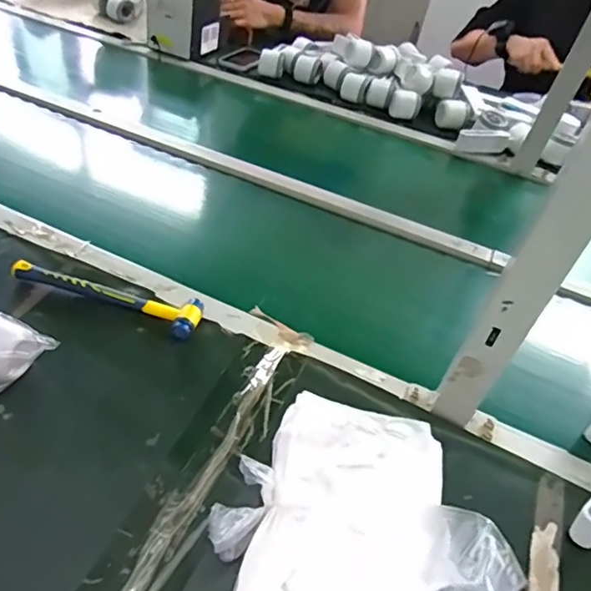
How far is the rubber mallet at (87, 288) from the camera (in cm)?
68.2
